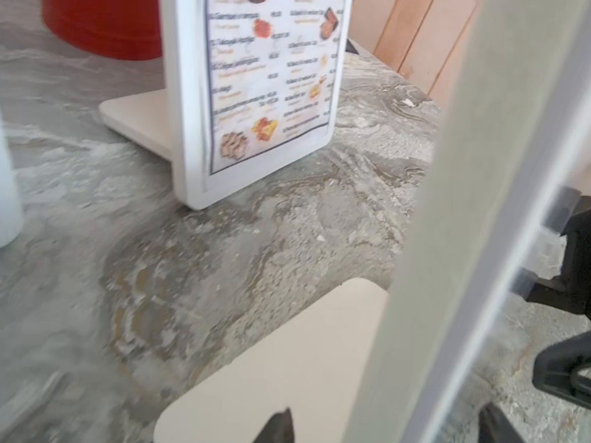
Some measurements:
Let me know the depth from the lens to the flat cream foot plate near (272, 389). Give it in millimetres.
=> 208
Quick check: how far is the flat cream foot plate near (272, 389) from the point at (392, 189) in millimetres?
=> 214
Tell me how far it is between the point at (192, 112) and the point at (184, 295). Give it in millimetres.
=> 94
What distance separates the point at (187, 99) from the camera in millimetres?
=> 228
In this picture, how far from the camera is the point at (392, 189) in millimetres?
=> 362
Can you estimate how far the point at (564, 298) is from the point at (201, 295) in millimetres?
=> 208
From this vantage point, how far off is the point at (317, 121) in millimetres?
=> 343
